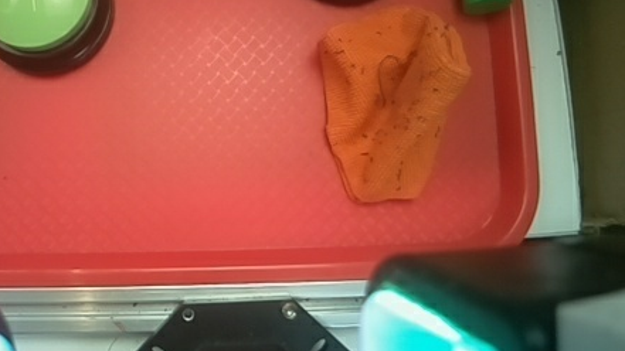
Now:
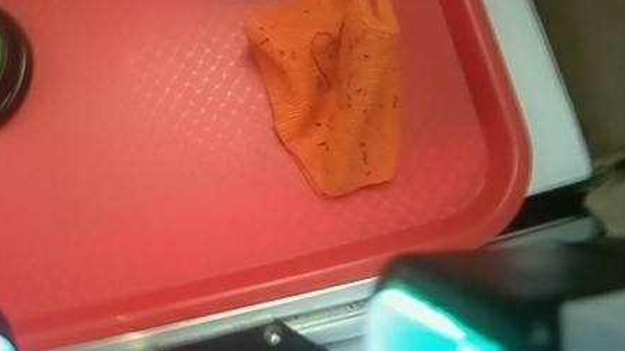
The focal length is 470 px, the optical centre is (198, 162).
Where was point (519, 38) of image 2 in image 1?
[549, 99]
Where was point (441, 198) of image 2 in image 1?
[452, 223]
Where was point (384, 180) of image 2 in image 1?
[410, 198]
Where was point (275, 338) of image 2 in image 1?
[291, 314]
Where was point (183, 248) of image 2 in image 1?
[220, 219]
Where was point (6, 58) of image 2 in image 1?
[94, 12]
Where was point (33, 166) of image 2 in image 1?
[95, 116]
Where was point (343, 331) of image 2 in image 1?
[345, 320]
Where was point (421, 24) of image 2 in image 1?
[470, 67]
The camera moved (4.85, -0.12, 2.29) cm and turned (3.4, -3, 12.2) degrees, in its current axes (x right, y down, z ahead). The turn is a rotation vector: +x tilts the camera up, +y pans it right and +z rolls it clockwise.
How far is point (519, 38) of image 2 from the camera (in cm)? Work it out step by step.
Match in image 1: (549, 99)
Lens distortion: too large to triangulate
Depth ~ 28.1 cm
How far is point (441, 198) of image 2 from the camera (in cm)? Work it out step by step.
Match in image 1: (452, 223)
Lens distortion: too large to triangulate
Depth ~ 27.2 cm
